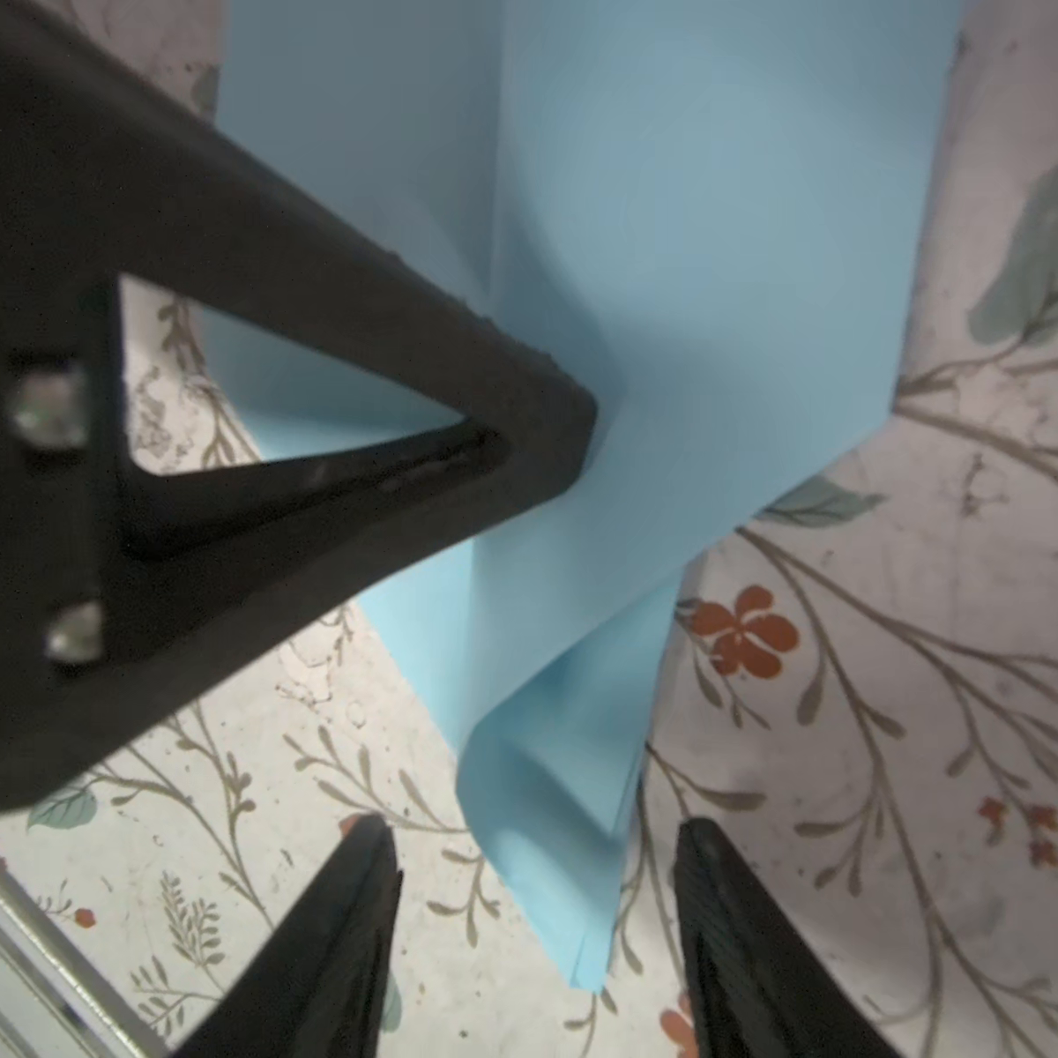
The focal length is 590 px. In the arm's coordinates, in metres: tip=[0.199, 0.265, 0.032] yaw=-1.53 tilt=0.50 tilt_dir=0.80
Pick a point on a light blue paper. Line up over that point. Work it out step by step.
Light blue paper: pixel (651, 174)
Where the gripper would land: (564, 795)
Offset right in the picture ≈ 0.015 m
Offset up in the picture ≈ 0.099 m
Picture right, in the arm's axes = (cos(yaw), sin(yaw)) = (cos(-1.53), sin(-1.53)) = (0.041, -0.999)
Picture up, in the arm's axes = (-sin(yaw), cos(yaw)) = (0.999, 0.041)
Move = offset right · picture right + offset up · picture up = 0.015 · (0.041, -0.999) + 0.099 · (0.999, 0.041) = (0.100, -0.011) m
New position = tip + move = (0.199, 0.265) + (0.100, -0.011) = (0.299, 0.254) m
Distance to move = √(0.100² + (-0.011)²) = 0.101 m
Lined up before the move (within 0.02 m)? 0.101 ≥ 0.02, so no
